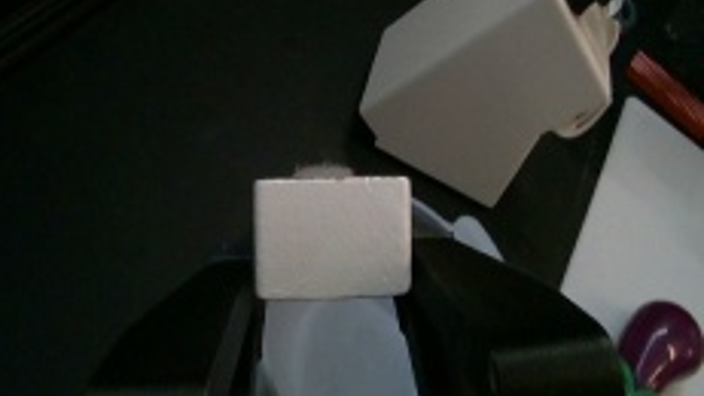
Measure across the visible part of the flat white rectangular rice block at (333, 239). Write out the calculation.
True size ≈ 3.4 cm
Endpoints: (254, 239), (409, 239)
Size in pixels = 409 - 254 = 155 px
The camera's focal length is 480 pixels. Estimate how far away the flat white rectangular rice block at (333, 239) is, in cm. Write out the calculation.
Depth = focal length × true size / size in pixels = 480 × 3.4 / 155 = 10.5 cm
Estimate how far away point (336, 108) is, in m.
0.394
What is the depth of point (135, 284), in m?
0.300
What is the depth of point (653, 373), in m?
0.310
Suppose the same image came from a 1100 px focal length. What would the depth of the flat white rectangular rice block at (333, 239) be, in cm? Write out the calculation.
Depth = focal length × true size / size in pixels = 1100 × 3.4 / 155 = 24.1 cm
